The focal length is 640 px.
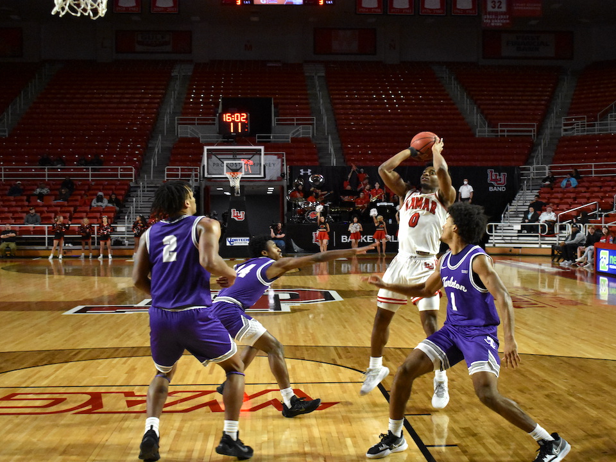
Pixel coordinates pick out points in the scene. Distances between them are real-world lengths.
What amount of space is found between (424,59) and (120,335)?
93.0ft

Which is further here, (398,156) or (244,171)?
(244,171)

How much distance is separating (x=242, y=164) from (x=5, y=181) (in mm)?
9439

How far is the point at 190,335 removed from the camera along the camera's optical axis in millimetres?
3818

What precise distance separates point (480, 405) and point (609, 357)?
8.05 ft

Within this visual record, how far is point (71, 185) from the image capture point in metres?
23.6

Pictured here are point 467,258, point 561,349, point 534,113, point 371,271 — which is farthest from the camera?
point 534,113

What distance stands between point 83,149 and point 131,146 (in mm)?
1845

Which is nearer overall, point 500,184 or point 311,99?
point 500,184

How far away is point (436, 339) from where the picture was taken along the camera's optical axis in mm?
3896

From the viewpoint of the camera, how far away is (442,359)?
3.82 meters

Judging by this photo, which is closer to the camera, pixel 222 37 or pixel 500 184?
pixel 500 184

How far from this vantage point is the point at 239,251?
2192 cm

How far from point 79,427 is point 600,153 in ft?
79.3

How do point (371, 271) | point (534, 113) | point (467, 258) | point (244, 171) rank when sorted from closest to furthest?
1. point (467, 258)
2. point (371, 271)
3. point (244, 171)
4. point (534, 113)

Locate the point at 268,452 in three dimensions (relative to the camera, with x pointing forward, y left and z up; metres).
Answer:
(4.03, 0.25, -1.40)

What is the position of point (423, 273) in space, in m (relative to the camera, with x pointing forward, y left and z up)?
(5.61, -1.03, -0.37)

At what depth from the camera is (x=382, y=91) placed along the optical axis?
1188 inches

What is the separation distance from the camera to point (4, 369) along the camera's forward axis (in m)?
6.24

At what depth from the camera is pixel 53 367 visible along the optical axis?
6.33m

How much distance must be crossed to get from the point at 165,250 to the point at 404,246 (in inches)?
99.0

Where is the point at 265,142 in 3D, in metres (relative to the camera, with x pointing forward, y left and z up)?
(26.85, 1.78, 3.70)

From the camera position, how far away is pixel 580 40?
32109 millimetres
